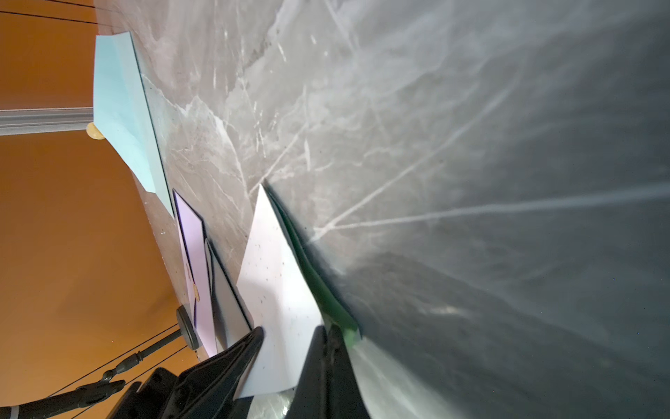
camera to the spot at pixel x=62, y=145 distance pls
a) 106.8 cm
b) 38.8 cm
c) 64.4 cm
c)

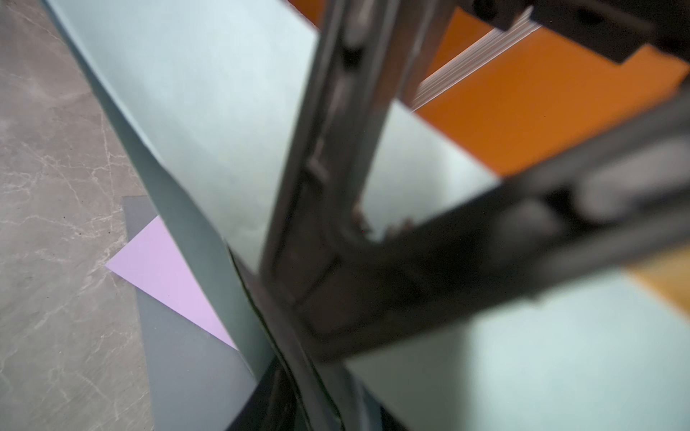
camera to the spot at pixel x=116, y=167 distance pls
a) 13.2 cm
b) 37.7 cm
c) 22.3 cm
c)

